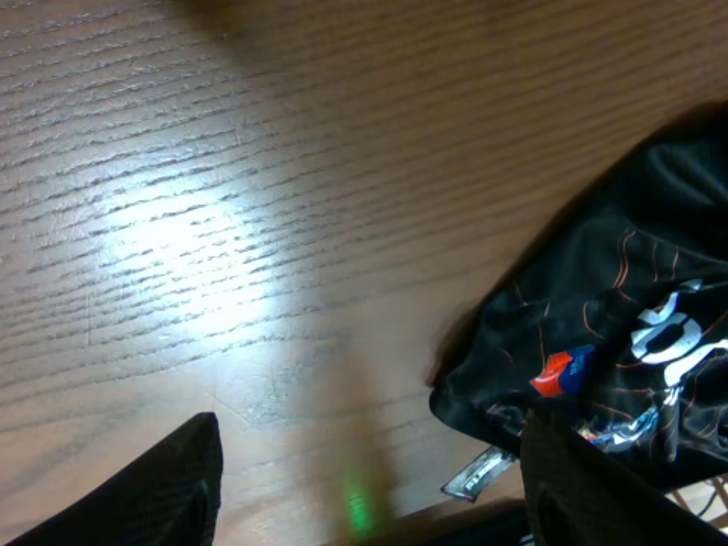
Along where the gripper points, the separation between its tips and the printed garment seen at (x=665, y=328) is 13 centimeters.
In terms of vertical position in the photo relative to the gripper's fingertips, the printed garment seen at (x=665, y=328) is further up.
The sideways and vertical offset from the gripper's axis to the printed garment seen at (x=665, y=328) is 14 centimeters right and 5 centimeters down.
